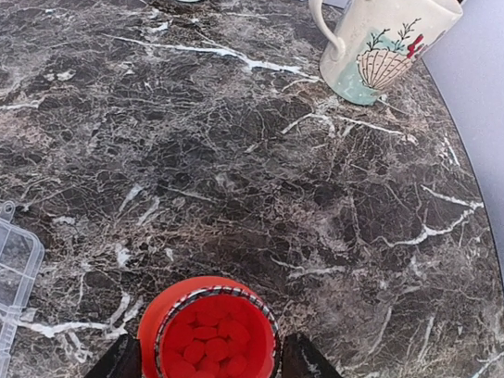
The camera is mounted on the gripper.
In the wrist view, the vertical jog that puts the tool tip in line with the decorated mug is 13.0 centimetres up.
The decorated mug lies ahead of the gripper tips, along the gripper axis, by 16.2 centimetres.
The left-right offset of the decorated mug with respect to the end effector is 14.2 centimetres to the right.
